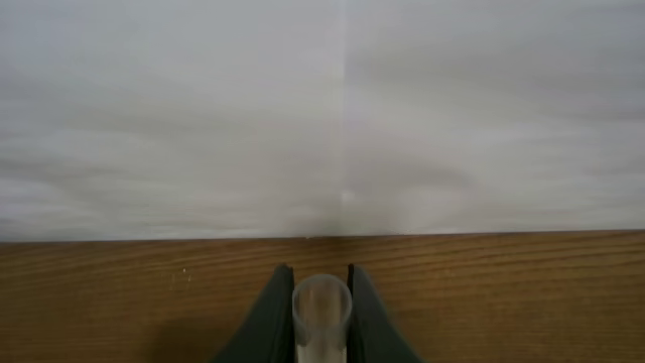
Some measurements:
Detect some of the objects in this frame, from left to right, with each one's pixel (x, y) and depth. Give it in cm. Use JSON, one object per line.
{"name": "white paper sheet", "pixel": [133, 119], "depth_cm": 25.9}
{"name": "white paper sheet", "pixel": [462, 115], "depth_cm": 25.4}

